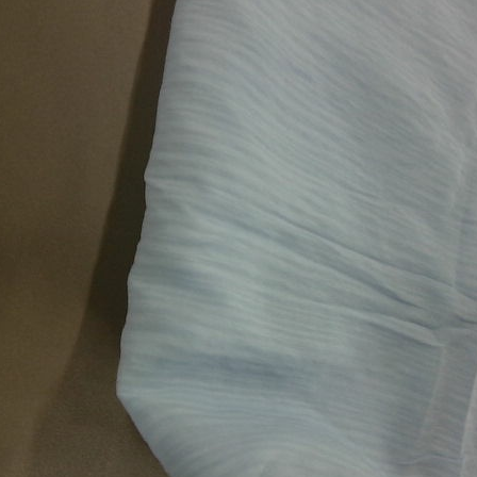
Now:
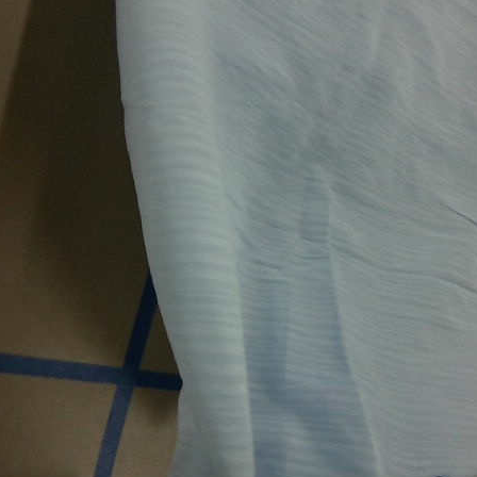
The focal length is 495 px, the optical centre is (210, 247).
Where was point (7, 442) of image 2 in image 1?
out of view
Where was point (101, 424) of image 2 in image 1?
out of view
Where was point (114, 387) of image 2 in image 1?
out of view
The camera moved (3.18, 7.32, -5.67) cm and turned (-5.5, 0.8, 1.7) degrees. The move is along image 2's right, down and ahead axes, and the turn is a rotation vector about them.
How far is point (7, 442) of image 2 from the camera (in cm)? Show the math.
In image 1: out of view, so can't triangulate
Estimated depth ≈ 24.7 cm
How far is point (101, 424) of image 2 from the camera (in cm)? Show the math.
In image 1: out of view, so can't triangulate
Estimated depth ≈ 26.6 cm
